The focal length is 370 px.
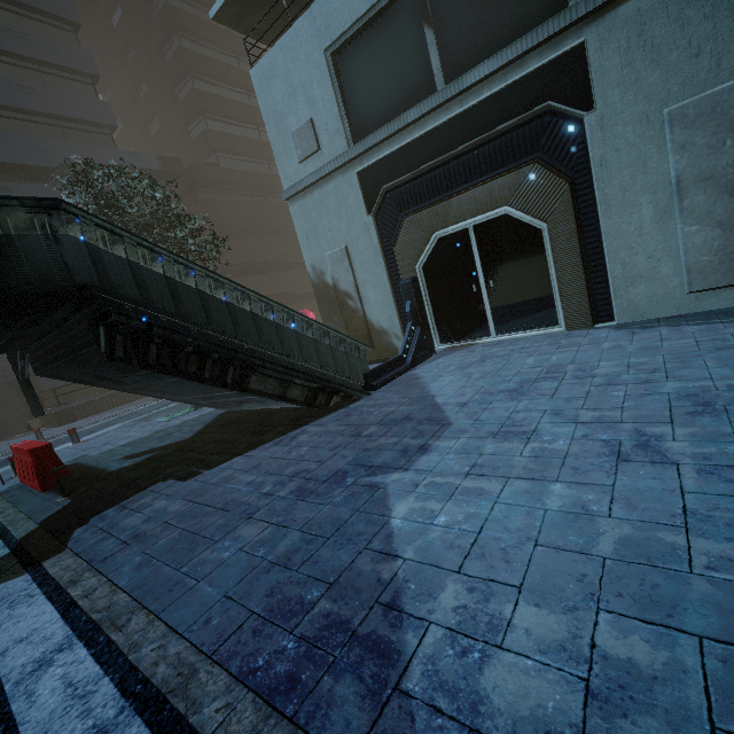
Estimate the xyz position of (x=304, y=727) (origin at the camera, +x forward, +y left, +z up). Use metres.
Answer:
(1.83, 0.31, -1.80)

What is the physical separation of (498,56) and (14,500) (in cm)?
1377

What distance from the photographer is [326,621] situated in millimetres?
2430

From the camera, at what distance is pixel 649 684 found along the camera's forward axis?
1623mm

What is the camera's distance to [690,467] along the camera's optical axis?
115 inches

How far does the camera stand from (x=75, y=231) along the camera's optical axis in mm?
4629

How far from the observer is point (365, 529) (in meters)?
3.30

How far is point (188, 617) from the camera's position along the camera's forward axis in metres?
2.81

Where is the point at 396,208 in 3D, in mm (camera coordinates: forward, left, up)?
(10523, -839, 4555)

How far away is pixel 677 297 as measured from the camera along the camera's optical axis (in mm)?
7496

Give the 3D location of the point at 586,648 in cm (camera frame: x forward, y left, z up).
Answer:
(183, -110, -141)

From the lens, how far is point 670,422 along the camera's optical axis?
3654 millimetres

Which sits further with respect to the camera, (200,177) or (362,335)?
(200,177)

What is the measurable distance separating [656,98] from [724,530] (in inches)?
322

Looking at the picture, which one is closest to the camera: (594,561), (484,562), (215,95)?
(594,561)

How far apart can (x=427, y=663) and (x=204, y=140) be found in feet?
120

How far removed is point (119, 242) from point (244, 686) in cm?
525

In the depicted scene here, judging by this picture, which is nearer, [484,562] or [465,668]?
[465,668]

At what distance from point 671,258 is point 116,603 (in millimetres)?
10242

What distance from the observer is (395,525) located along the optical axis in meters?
3.23

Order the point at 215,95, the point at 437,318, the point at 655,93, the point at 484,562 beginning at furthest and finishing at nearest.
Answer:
the point at 215,95 > the point at 437,318 > the point at 655,93 > the point at 484,562

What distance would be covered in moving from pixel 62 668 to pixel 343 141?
12.1 meters

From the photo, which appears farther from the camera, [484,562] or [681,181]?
[681,181]
